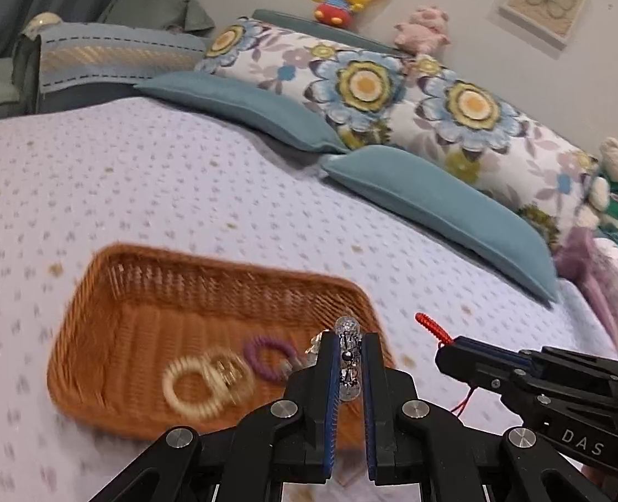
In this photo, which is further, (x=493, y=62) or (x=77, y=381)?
(x=493, y=62)

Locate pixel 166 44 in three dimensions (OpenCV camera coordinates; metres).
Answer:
(-0.527, -0.718, 0.970)

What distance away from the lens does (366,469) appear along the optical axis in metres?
0.260

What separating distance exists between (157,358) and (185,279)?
0.087 meters

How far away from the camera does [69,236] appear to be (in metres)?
0.365

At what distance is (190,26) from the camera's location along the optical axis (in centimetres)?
131.8

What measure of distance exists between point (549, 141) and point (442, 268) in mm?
589

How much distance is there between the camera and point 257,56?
0.976m

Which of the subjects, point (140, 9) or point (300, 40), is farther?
point (140, 9)

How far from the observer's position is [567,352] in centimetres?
16.8

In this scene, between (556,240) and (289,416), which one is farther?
(556,240)

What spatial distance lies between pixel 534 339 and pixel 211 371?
58.0 centimetres

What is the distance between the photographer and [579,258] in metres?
0.709

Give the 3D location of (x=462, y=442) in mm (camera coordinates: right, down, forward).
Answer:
(32, 43, 61)

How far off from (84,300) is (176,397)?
4.43 inches

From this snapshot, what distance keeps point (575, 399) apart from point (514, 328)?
51.7 centimetres

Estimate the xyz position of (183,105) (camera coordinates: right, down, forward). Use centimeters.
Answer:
(-37.1, -41.0, 87.1)

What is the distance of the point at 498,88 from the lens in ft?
3.240

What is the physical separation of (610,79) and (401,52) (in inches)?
32.40

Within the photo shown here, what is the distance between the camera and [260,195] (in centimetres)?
65.1

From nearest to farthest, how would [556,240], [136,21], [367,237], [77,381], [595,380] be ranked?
[595,380]
[77,381]
[367,237]
[556,240]
[136,21]

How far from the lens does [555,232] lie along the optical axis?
78.7 centimetres

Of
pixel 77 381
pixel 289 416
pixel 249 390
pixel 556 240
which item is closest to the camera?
pixel 289 416
